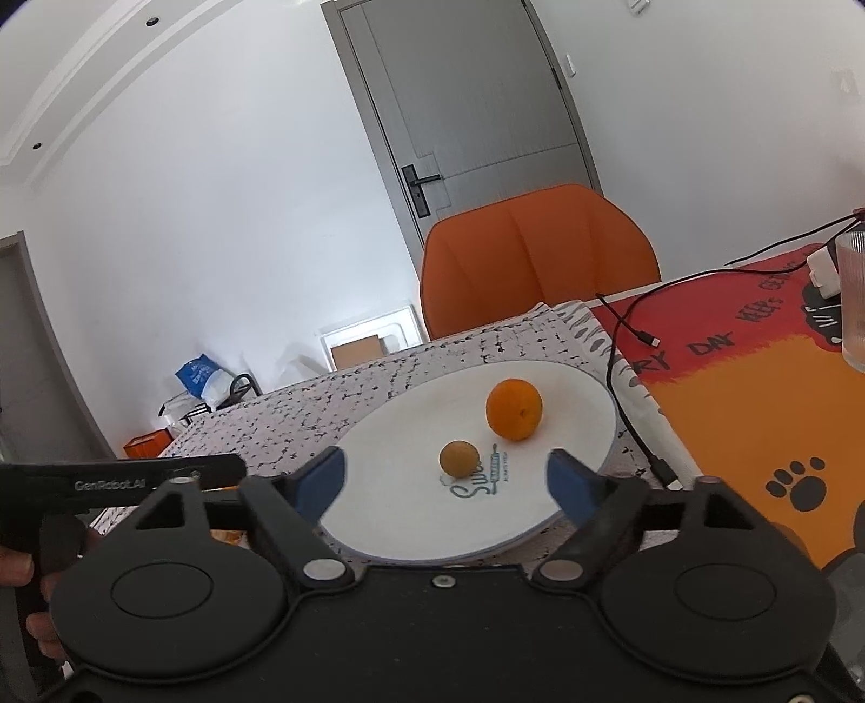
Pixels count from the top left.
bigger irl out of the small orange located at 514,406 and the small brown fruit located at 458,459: the small orange
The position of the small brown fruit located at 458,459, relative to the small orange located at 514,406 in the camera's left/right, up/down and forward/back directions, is 0.04 meters left, 0.03 meters down and 0.02 meters back.
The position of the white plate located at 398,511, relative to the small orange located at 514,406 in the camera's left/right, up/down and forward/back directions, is 0.08 meters left, 0.07 meters down and 0.03 meters back.
